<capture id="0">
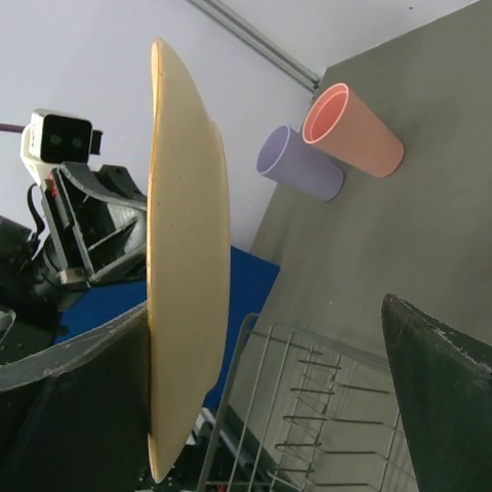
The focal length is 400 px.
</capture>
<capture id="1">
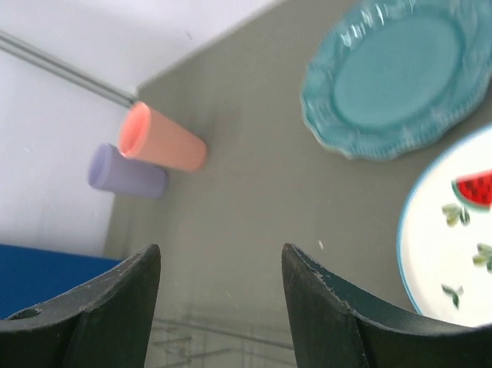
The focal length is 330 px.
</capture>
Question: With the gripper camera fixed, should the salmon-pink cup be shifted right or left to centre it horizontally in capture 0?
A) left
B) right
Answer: A

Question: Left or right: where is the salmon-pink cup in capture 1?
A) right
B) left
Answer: B

